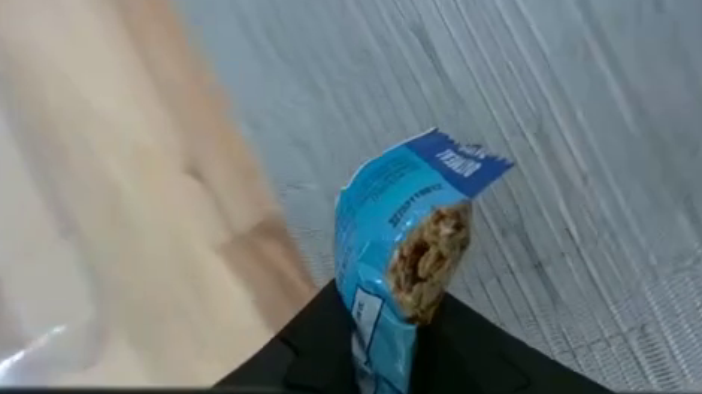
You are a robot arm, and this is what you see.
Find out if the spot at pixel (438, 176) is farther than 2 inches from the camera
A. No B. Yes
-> B.
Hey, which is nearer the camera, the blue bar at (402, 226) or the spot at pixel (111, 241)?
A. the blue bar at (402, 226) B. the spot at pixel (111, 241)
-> A.
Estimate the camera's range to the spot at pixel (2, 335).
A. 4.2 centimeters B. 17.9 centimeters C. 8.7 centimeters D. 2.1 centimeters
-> B.
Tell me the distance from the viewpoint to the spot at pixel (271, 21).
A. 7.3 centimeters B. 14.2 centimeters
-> B.
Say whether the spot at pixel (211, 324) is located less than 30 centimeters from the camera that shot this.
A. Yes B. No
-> A.
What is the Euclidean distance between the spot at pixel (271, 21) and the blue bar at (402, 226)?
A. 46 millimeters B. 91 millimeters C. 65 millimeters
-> B.
